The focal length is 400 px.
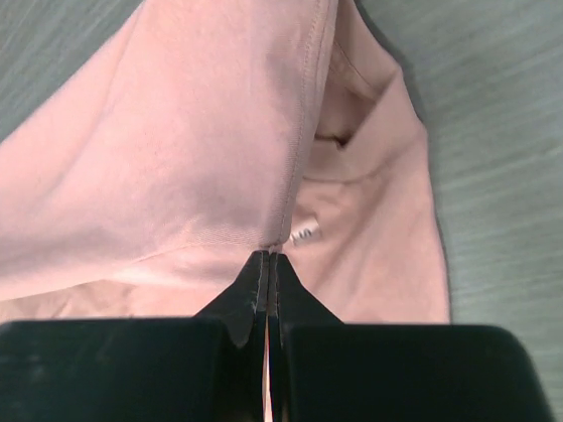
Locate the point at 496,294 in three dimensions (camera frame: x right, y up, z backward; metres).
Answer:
(0.109, -0.043, -0.200)

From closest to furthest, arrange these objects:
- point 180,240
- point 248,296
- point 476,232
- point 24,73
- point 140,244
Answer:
1. point 248,296
2. point 476,232
3. point 180,240
4. point 140,244
5. point 24,73

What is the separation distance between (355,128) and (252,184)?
6.5 cm

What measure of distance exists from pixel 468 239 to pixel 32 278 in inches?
13.37

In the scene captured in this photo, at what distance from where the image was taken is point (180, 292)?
30.2 centimetres

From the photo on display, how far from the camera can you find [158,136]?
25.3 centimetres

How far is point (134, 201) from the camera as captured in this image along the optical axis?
27.4 cm

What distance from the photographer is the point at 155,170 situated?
261 mm

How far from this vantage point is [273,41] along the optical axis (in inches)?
7.70

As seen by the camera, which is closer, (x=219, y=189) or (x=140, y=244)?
(x=219, y=189)

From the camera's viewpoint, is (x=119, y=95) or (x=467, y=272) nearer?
(x=467, y=272)

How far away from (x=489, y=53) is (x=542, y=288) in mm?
112

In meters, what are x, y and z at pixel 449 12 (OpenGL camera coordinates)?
(0.072, 0.085, -0.168)

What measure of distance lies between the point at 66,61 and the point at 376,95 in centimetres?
23.0

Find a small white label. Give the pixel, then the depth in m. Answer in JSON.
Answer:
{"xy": [303, 233], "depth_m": 0.233}

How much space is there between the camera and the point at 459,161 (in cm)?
18.7

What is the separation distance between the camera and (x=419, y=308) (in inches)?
8.53

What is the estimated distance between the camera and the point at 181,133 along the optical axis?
0.802ft
